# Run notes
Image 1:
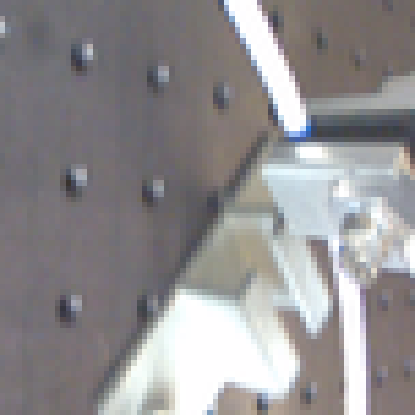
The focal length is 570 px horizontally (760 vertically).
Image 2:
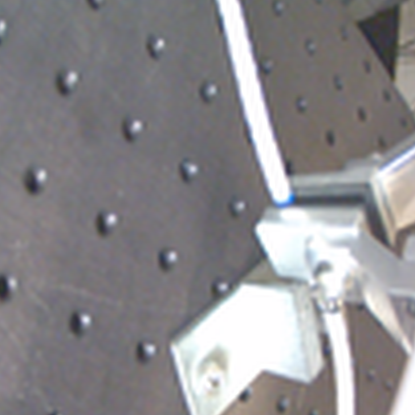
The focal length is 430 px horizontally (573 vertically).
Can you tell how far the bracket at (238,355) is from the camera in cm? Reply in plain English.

In camera coordinates, the bracket at (238,355) has a depth of 15.5 cm.

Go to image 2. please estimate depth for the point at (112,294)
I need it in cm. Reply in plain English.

Seen from the camera, the point at (112,294) lies at a depth of 12.8 cm.

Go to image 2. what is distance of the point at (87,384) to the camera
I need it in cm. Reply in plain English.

The picture puts the point at (87,384) at a depth of 12.2 cm.

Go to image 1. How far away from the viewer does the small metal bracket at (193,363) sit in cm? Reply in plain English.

The camera is separated from the small metal bracket at (193,363) by 16.3 cm.

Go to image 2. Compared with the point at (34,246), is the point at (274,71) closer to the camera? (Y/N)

N

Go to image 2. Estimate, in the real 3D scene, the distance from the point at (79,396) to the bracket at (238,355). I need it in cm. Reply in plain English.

The bracket at (238,355) lies at a distance from the point at (79,396) of about 6.1 cm.

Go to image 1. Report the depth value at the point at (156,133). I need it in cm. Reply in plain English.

The range from the camera to the point at (156,133) is 15.8 cm.

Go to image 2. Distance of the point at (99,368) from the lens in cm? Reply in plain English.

The point at (99,368) appears at a camera distance of 12.4 cm.

